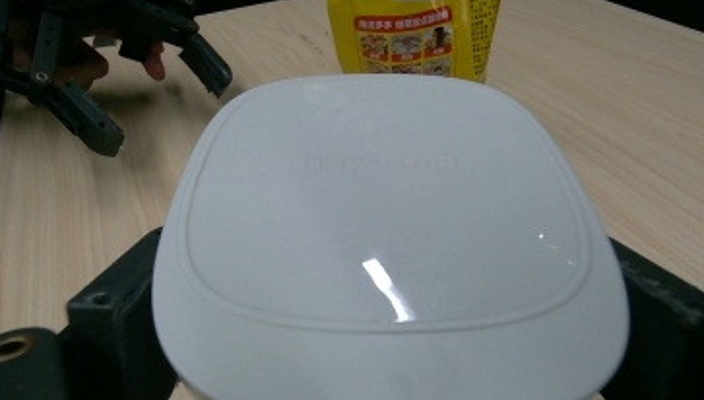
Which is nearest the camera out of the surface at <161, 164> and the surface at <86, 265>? The surface at <86, 265>
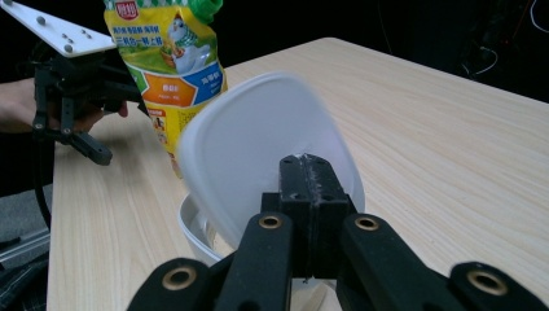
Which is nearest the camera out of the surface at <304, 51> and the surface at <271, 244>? The surface at <271, 244>
